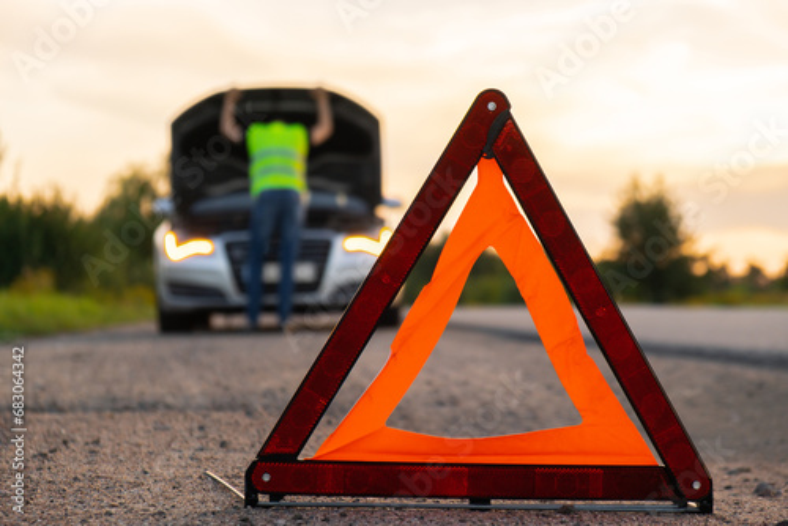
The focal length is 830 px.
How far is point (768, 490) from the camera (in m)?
3.010
